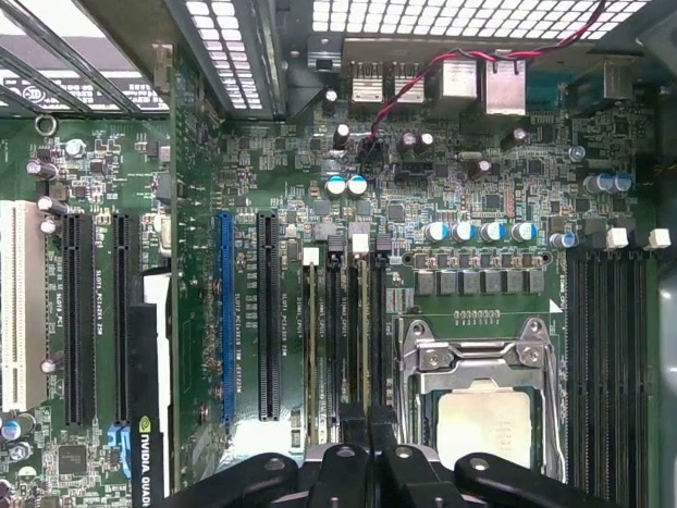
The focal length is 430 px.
How far away does the CPU socket @ column 478, row 413 sit from the point where this was shot in millimeters? Number only.
193

Which is further off, point column 503, row 144 or point column 25, row 35?
point column 503, row 144

Check: point column 302, row 114 nearer than 110 millimetres to camera?
no

How far apart are point column 302, row 114 and the CPU socket @ column 478, row 413 in real space, point to point in millimeters? Number only.
158

